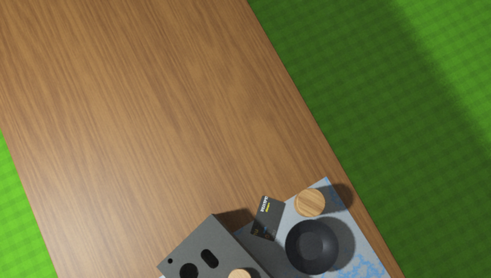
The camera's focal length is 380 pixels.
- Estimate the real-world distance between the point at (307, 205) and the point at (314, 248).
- around 10.7 centimetres
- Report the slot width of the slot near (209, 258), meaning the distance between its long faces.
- around 2.1 centimetres
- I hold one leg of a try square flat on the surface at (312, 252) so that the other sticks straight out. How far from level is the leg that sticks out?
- around 90 deg
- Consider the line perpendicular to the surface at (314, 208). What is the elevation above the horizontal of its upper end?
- around 90 deg
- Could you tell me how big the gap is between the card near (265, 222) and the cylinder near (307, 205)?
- around 1.7 centimetres
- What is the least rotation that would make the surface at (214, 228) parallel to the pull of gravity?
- around 90 deg
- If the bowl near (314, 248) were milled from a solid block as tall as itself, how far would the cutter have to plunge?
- around 3.3 centimetres
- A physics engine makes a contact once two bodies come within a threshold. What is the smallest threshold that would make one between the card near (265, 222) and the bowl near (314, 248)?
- around 3.4 centimetres
